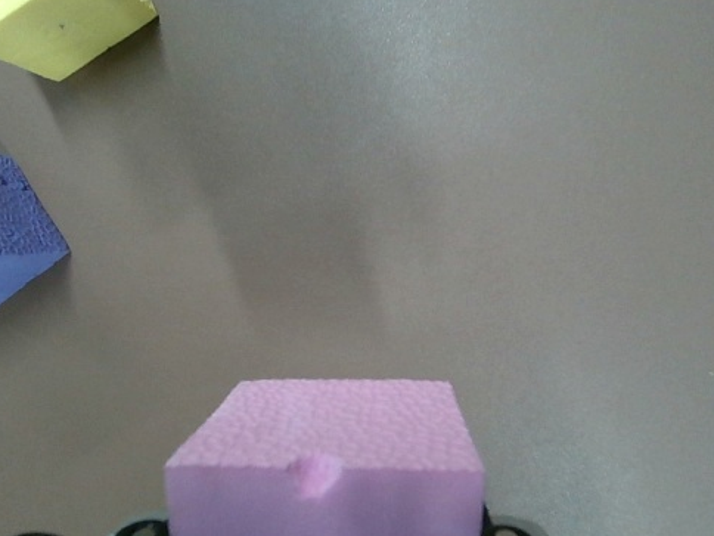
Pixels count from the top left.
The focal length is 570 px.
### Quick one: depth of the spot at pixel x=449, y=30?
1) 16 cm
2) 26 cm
2)

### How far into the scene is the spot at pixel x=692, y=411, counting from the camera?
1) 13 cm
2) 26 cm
2)

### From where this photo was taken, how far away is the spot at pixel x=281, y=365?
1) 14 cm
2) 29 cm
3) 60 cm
2)

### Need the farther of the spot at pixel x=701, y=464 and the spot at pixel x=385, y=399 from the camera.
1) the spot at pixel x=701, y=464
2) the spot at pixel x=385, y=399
1)

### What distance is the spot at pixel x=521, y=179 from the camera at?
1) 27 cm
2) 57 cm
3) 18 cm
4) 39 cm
1)

